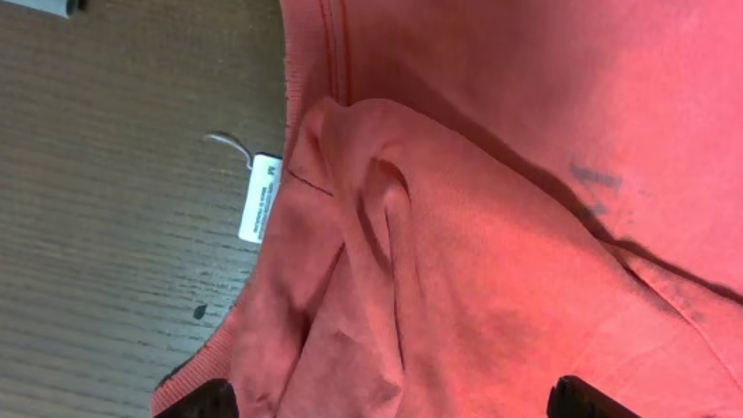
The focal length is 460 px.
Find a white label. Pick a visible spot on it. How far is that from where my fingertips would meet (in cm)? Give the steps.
Where the fingertips would meet: at (390, 401), depth: about 9.5 cm
White label: at (268, 163), depth: about 16.5 cm
Ahead = object depth - fingertip depth = 16.5 - 9.5 = 7.0 cm
Right of the fingertips: about -4.5 cm
Down from the fingertips: about -6.1 cm
Distance = sqrt(ahead^2 + right^2 + down^2) = sqrt(7.0^2 + (-4.5)^2 + (-6.1)^2) = 10.3 cm
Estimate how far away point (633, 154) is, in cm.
17.6
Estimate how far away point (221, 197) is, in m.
0.167
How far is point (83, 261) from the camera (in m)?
0.166
